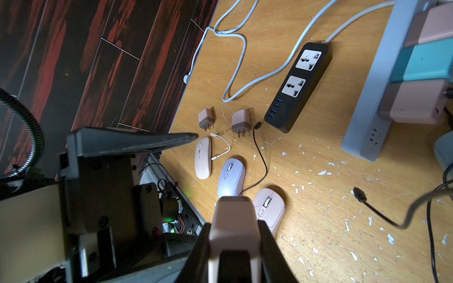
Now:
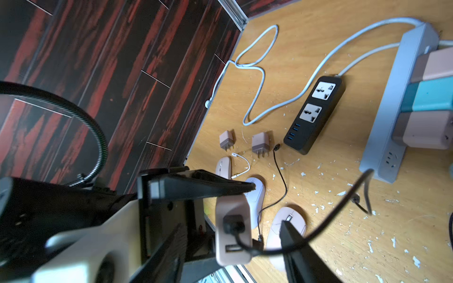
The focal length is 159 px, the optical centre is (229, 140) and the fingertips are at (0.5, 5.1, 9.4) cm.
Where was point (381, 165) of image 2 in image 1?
[365, 143]
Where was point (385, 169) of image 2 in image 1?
[368, 147]
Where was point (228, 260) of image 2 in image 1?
out of view
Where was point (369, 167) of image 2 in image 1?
[352, 145]
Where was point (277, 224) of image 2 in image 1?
[256, 206]
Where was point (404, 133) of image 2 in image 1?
[392, 107]
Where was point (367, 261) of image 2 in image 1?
[343, 239]
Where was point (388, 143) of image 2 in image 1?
[373, 119]
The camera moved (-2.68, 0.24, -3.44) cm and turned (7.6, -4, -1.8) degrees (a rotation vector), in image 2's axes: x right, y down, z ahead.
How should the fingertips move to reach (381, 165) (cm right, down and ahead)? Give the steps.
Same point in image 1: (365, 143)
Lens distortion: small
Corrected for the turn = (365, 143) rotated by (-7.6, 4, 1.8) degrees = (387, 170)
Shift in x = 387 - 381 = 6 px, too small to triangulate
Depth by eye ≈ 22.1 cm
Right of the camera ≈ 21.3 cm
Down from the camera ≈ 3.3 cm
Offset = (right, down, depth) - fingertips = (21.3, 3.3, 22.1) - (0.5, 5.1, 9.4) = (20.8, -1.8, 12.7) cm
Is that point where the fingertips would close? no
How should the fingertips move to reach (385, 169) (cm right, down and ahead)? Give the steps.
Same point in image 1: (368, 147)
Lens distortion: small
Corrected for the turn = (368, 147) rotated by (-7.6, 4, 1.8) degrees = (391, 175)
Shift in x = 391 - 385 = 6 px, too small to triangulate
Depth by eye ≈ 22.3 cm
Right of the camera ≈ 22.0 cm
Down from the camera ≈ 3.9 cm
Offset = (right, down, depth) - fingertips = (22.0, 3.9, 22.3) - (0.5, 5.1, 9.4) = (21.5, -1.2, 12.9) cm
Is that point where the fingertips would close? no
